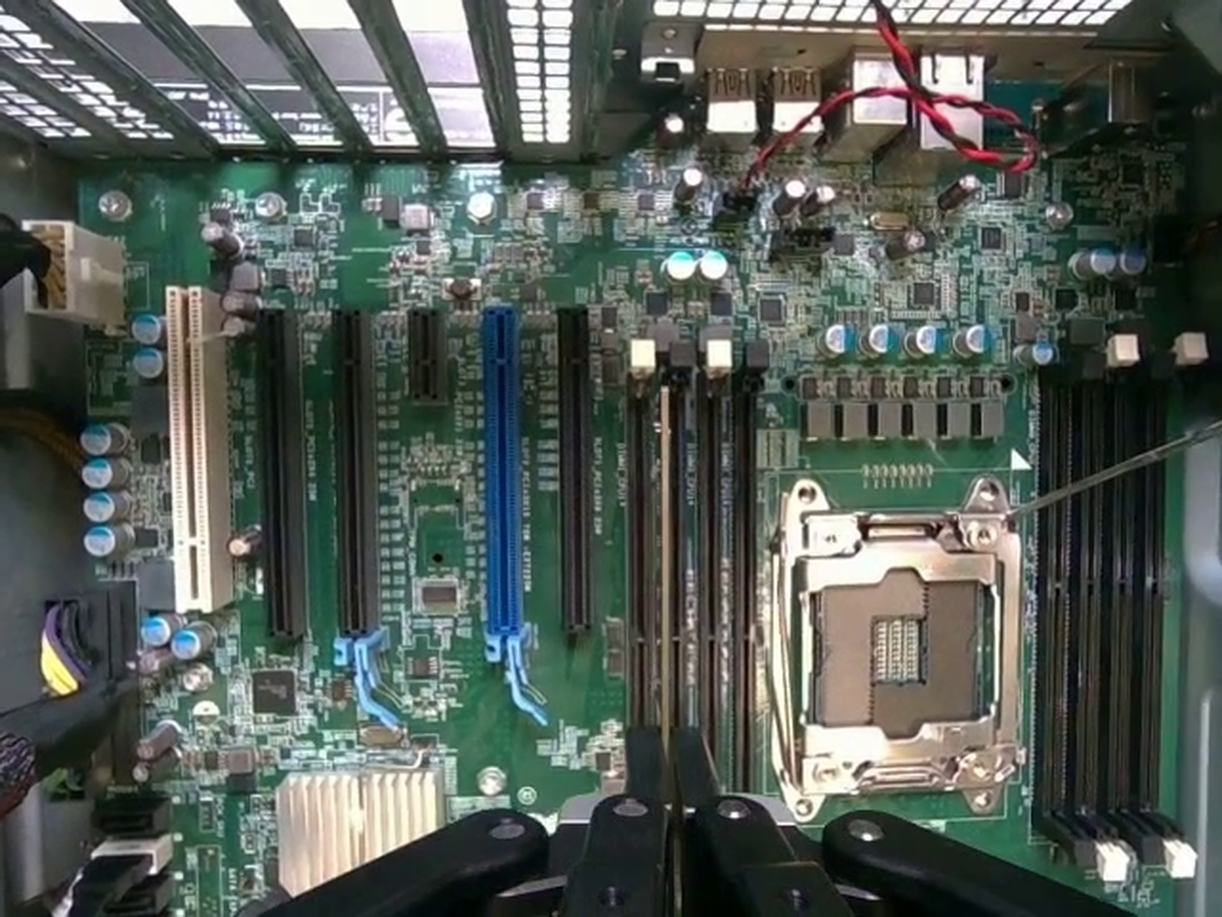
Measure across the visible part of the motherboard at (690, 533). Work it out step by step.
Physical size: about 32.1 cm
Edge pixels: (87, 538), (1179, 530)
Size in the image = sqrt((1179 - 87)^2 + (538 - 530)^2) = 1092 px
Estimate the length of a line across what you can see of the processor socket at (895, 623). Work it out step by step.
Physical size: about 8.3 cm
Edge pixels: (895, 514), (895, 789)
Size in the image = 789 - 514 = 275 px
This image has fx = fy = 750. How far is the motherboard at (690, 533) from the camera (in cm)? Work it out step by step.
Depth = focal length * physical size / size in the image = 750 * 32.1 / 1092 = 22.0 cm
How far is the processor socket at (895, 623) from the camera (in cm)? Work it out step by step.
Depth = focal length * physical size / size in the image = 750 * 8.3 / 275 = 22.6 cm
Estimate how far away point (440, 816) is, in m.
0.22
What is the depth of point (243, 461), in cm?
21.2
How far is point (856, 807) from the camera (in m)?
0.23
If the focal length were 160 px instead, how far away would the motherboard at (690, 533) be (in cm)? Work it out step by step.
Depth = focal length * physical size / size in the image = 160 * 32.1 / 1092 = 4.7 cm
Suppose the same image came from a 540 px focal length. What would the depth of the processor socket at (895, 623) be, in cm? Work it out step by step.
Depth = focal length * physical size / size in the image = 540 * 8.3 / 275 = 16.3 cm
